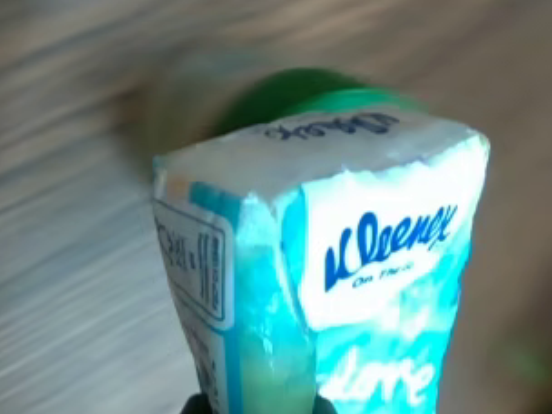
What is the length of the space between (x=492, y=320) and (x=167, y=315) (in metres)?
0.20

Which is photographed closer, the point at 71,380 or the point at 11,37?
the point at 11,37

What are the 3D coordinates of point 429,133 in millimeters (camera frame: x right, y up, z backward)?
(23, 11, -90)

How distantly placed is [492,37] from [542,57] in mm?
34

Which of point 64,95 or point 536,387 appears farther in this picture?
point 536,387

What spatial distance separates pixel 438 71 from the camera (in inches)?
9.89

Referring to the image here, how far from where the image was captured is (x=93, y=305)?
22.0cm

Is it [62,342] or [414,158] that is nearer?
[414,158]

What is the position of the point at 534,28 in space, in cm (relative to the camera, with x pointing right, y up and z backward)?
(11.5, 7.9, -26.7)

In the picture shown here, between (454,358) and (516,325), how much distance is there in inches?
1.81

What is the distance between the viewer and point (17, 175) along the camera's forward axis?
0.621 feet

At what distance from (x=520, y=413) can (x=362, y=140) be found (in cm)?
36.8

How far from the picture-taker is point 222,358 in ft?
0.22

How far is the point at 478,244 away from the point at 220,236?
10.48 inches

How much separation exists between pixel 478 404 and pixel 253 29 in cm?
27.4

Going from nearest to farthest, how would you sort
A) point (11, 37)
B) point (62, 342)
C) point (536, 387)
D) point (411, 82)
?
point (11, 37)
point (62, 342)
point (411, 82)
point (536, 387)

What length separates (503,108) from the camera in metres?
0.28

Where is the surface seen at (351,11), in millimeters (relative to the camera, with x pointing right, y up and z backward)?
(28, 73, -222)

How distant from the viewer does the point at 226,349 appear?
66mm

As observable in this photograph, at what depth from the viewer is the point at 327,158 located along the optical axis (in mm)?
76

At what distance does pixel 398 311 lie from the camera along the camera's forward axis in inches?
3.43

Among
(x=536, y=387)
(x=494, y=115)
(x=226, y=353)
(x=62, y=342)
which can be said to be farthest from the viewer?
(x=536, y=387)

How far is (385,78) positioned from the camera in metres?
0.24
